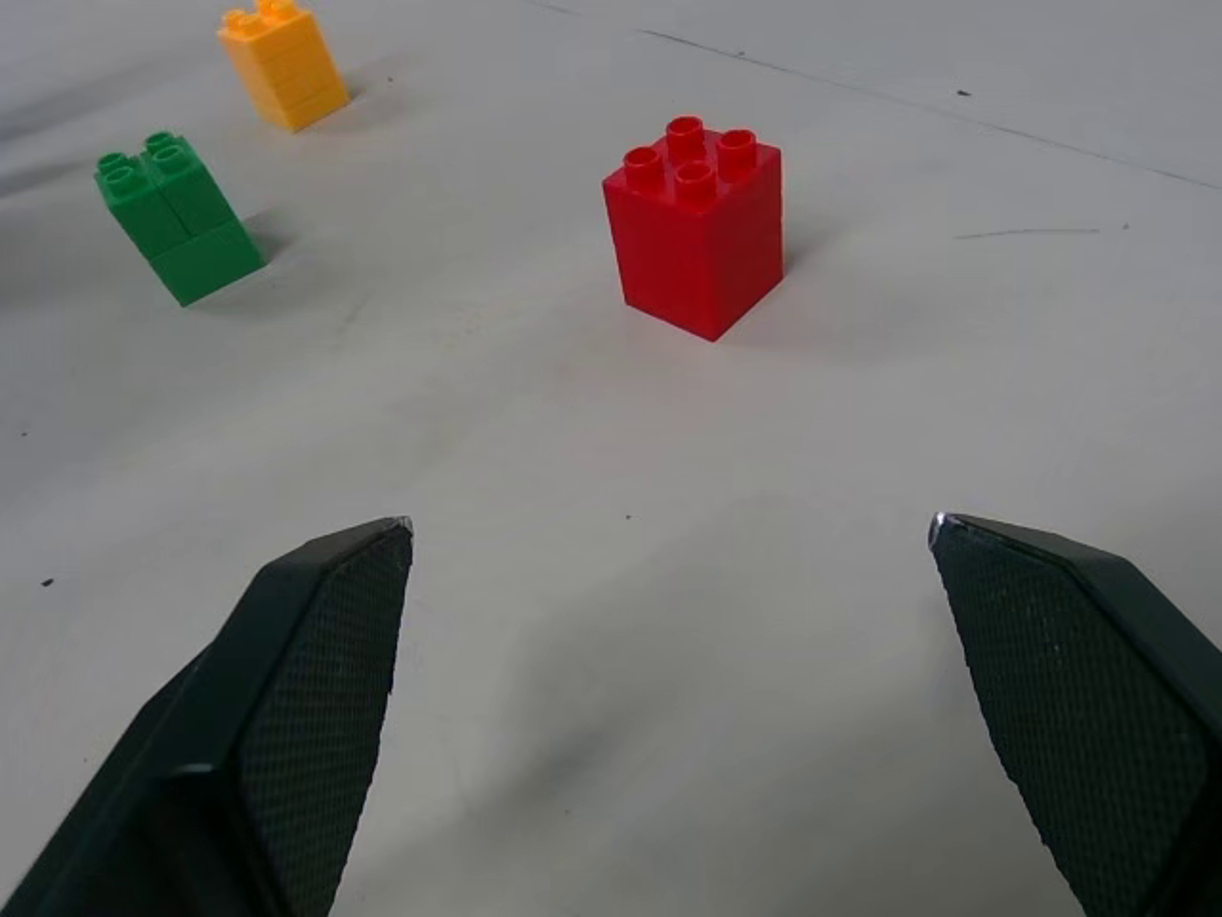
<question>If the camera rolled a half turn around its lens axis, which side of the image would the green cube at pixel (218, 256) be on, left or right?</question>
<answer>right</answer>
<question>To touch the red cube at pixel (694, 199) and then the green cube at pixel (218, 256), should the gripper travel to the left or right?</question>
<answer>left</answer>
